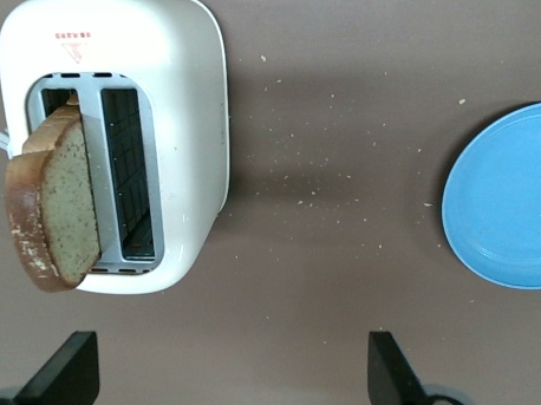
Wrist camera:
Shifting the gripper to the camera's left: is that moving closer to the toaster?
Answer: yes
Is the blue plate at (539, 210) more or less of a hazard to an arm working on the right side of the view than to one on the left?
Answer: more
